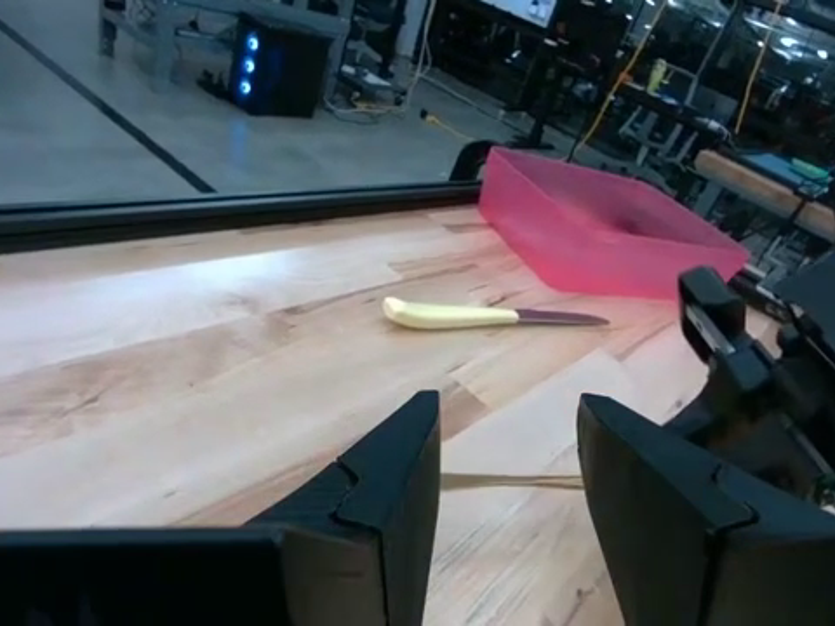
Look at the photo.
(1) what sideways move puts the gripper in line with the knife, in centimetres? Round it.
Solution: 4 cm to the left
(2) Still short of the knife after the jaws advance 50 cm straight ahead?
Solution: no
